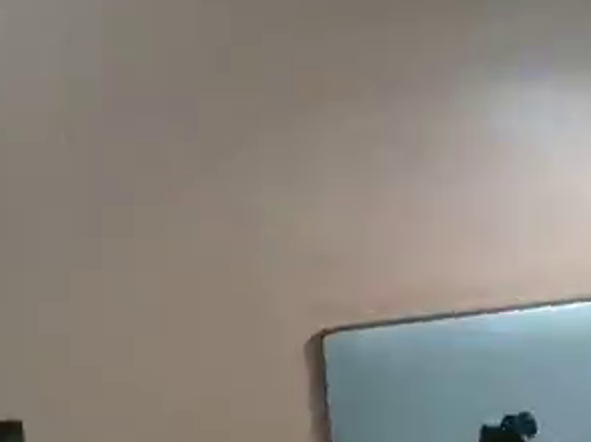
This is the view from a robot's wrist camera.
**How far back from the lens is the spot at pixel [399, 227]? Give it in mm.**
597 millimeters, roughly.

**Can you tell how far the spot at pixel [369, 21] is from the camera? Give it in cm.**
About 55.5 centimeters.

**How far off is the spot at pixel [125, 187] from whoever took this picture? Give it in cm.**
The spot at pixel [125, 187] sits about 57.6 centimeters away.

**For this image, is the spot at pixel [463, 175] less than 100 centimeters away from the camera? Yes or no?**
yes

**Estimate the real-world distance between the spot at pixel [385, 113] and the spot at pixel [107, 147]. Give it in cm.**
approx 20.6 centimeters

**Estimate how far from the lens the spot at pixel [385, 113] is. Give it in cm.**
Maybe 57.3 centimeters.

